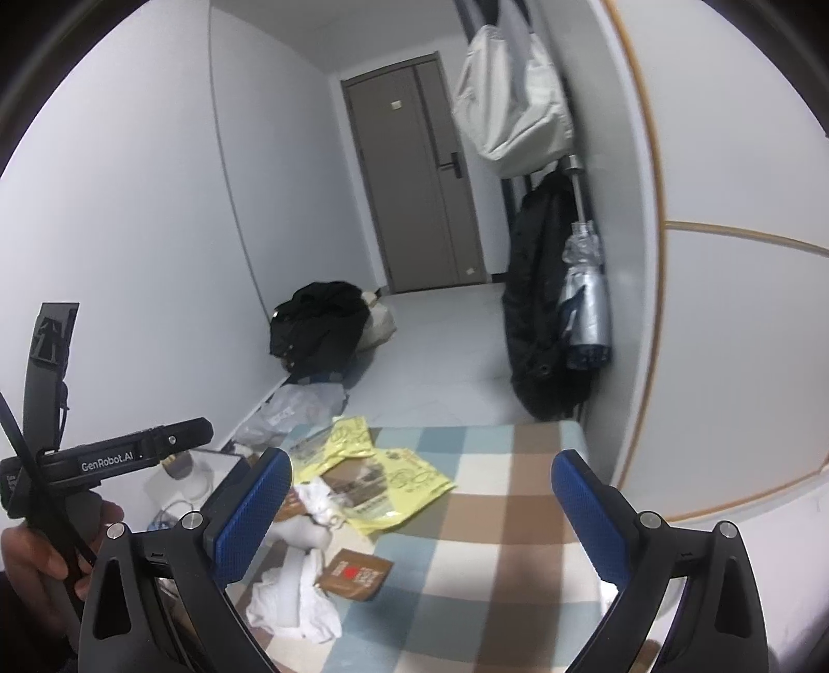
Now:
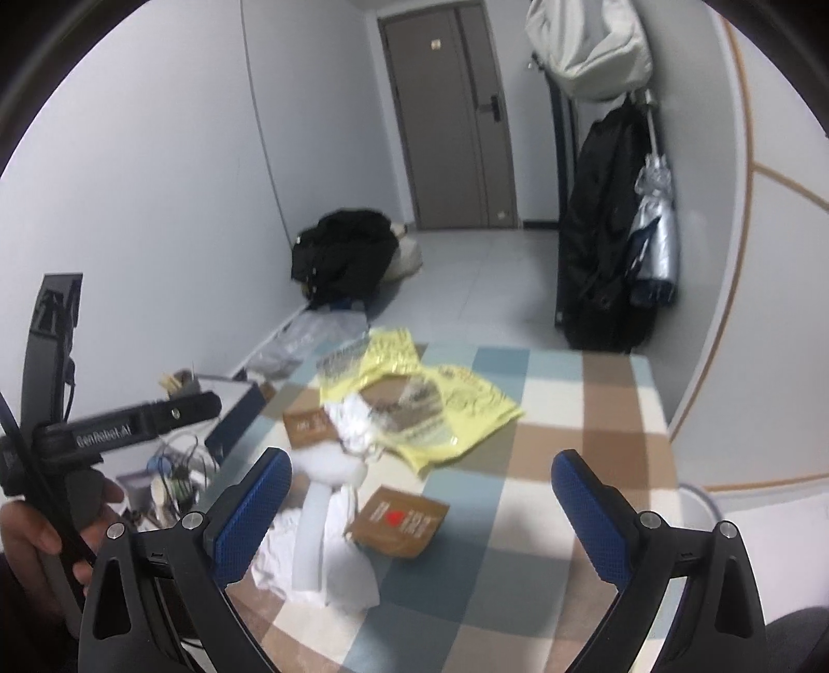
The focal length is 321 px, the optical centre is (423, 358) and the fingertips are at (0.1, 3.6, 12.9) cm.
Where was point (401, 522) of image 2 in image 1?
[355, 575]
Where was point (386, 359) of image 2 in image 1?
[345, 444]
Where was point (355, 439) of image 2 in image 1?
[320, 513]
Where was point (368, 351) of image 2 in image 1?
[331, 438]
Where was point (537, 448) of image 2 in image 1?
[467, 513]
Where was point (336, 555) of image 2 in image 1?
[309, 600]
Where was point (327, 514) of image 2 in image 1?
[302, 570]
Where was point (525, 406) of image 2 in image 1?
[458, 479]
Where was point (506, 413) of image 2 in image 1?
[439, 487]
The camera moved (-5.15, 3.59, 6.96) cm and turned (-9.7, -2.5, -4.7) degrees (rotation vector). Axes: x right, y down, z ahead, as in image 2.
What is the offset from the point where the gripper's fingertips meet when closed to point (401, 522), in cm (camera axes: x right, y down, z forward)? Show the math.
Match in image 1: (355, 575)
Lens distortion: too large to triangulate
Depth: about 21.3 cm
Right of the camera: about -1.6 cm
Down from the camera: about 12.0 cm
From the fingertips = (right, down, depth) - fingertips = (-1.6, 12.0, 21.3) - (0.1, 3.6, 12.9) = (-1.7, 8.4, 8.4) cm
Would closing now pinch that exact spot? no
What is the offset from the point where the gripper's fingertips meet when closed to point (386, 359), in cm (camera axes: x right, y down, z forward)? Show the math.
Match in image 1: (345, 444)
Lens distortion: too large to triangulate
Depth: about 35.7 cm
Right of the camera = (x - centre x) * depth / focal length = (386 - 423) * 35.7 / 321 = -4.1 cm
Down from the camera = (y - centre y) * depth / focal length = (359 - 358) * 35.7 / 321 = 0.1 cm
From the fingertips = (right, down, depth) - fingertips = (-4.1, 0.1, 35.7) - (0.1, 3.6, 12.9) = (-4.2, -3.5, 22.8) cm
Would closing now pinch that exact spot? no
